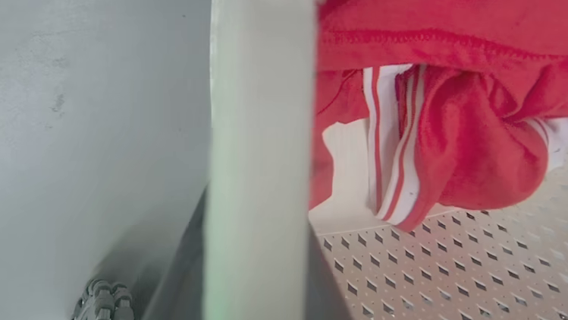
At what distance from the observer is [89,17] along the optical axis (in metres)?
0.31

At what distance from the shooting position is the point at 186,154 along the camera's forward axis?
39.8 cm

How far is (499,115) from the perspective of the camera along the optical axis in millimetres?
219

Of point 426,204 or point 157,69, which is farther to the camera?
point 157,69

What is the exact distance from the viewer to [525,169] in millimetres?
223

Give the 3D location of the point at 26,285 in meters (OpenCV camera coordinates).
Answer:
(-0.296, 0.145, 0.409)

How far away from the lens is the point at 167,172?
1.320 feet

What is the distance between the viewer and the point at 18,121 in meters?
0.33

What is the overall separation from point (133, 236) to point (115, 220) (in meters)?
0.03

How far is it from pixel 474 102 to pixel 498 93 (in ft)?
0.04

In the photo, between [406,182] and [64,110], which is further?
[64,110]

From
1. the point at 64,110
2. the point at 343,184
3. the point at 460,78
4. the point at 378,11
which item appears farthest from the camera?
the point at 64,110

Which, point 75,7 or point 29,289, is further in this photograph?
point 29,289

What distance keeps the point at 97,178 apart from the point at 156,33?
0.537 ft

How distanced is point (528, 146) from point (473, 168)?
1.23 inches

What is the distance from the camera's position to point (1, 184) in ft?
1.14

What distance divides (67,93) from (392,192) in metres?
0.30

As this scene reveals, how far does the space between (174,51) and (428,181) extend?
0.25m

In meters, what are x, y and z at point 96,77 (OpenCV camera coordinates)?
(-0.175, -0.077, 0.333)

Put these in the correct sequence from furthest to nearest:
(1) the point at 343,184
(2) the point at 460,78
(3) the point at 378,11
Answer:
(1) the point at 343,184, (2) the point at 460,78, (3) the point at 378,11

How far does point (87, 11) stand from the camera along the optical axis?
0.31 m

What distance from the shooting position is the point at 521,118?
22.3 cm

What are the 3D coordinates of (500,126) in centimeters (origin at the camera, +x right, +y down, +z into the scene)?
(12.1, -1.9, 21.6)
